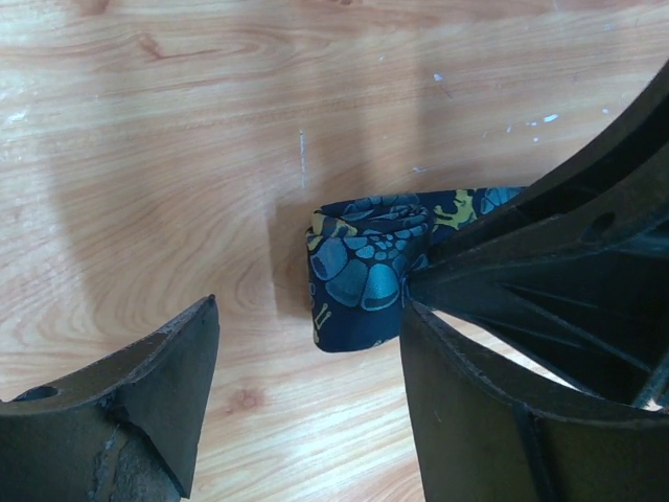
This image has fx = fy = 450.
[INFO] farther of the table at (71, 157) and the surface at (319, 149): the surface at (319, 149)
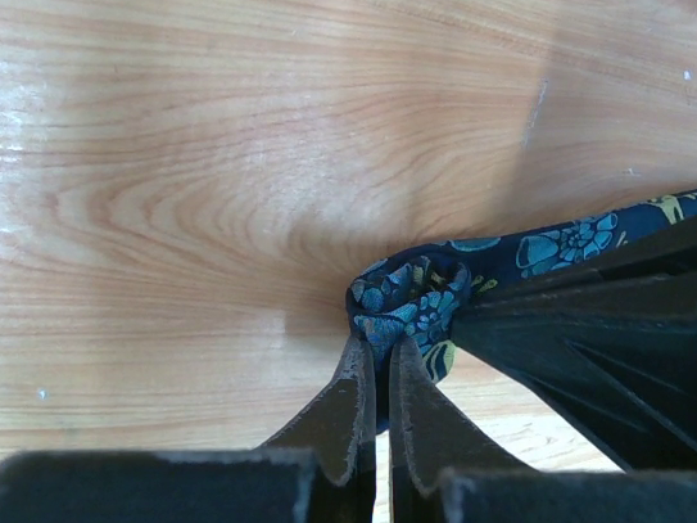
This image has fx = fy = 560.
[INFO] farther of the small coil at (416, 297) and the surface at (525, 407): the surface at (525, 407)
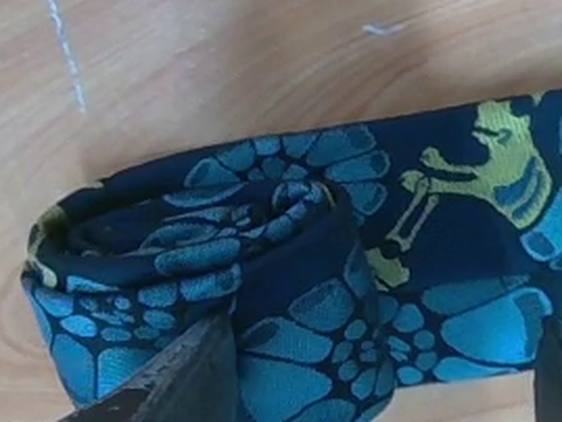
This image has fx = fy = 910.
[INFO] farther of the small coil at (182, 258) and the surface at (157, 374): the small coil at (182, 258)
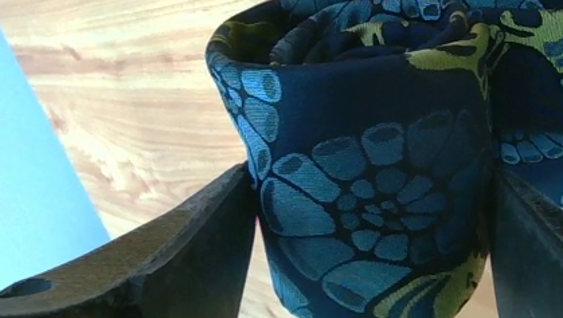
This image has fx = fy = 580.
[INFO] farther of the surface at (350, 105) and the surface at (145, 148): the surface at (145, 148)
